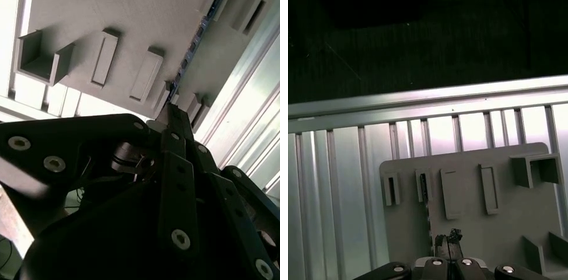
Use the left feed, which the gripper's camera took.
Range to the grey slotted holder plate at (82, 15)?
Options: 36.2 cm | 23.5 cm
23.5 cm

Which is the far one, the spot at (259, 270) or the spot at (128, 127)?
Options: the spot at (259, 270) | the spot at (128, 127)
the spot at (128, 127)

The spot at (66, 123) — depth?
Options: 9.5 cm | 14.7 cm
9.5 cm

